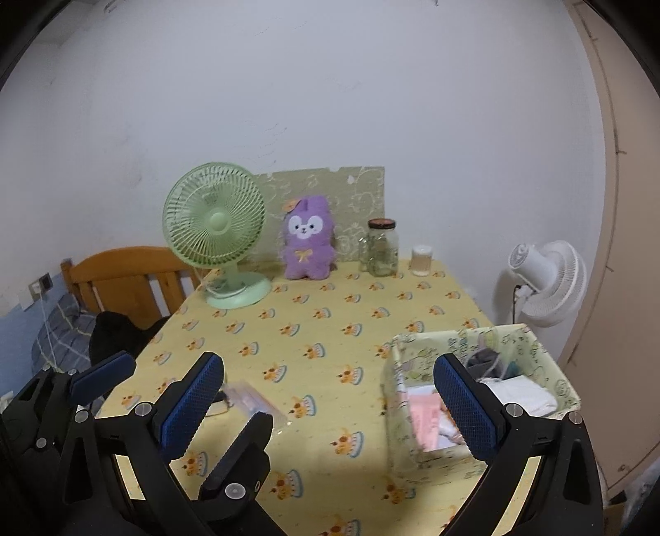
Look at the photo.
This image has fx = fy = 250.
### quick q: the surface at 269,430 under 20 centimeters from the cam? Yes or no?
yes

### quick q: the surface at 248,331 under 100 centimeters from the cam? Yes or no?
yes

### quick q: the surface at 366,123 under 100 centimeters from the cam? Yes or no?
yes

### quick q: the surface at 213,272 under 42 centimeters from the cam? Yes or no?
no

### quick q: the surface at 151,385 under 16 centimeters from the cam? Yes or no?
no

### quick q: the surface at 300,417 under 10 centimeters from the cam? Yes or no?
no

